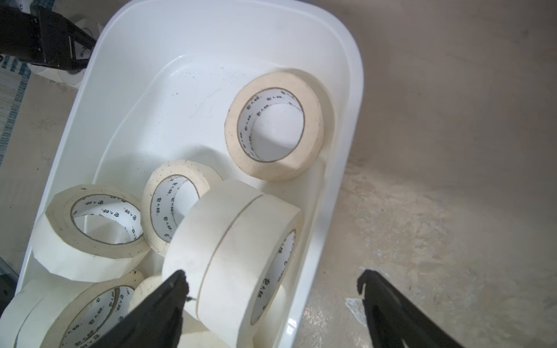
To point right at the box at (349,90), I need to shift 0.055 metres to the right and 0.074 metres up.
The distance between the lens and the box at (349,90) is 0.148 metres.
